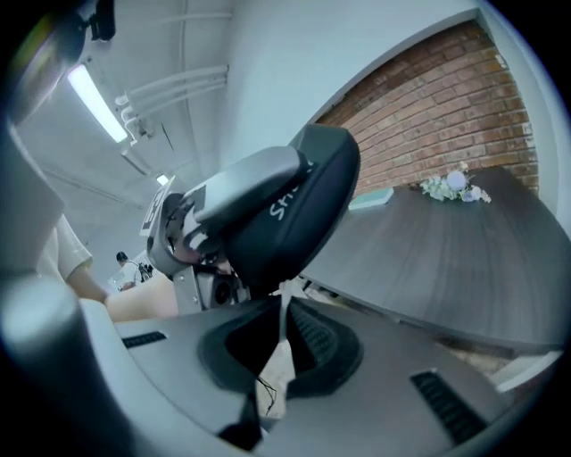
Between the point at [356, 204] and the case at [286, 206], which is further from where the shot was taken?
the point at [356, 204]
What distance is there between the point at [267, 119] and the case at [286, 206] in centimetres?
142.1 centimeters
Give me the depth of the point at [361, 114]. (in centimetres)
61.2 centimeters
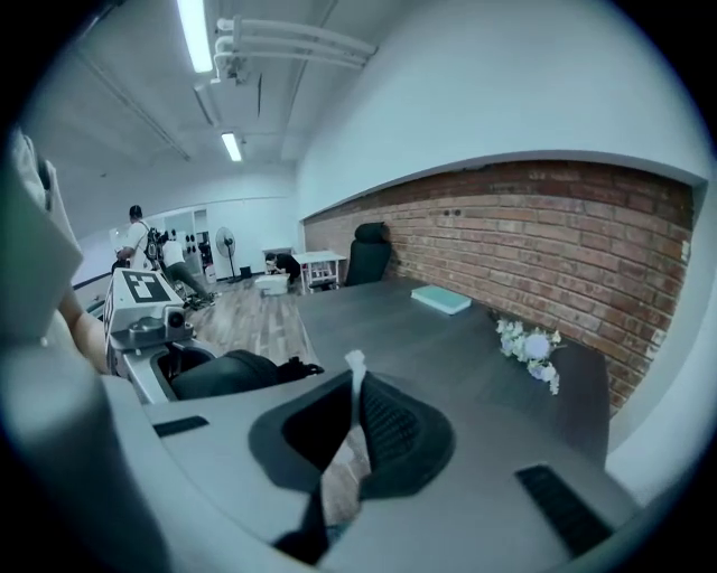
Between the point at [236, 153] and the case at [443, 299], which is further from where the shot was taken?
the point at [236, 153]
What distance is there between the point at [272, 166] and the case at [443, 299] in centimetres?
508.0 centimeters
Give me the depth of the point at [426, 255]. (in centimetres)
103.6 centimeters
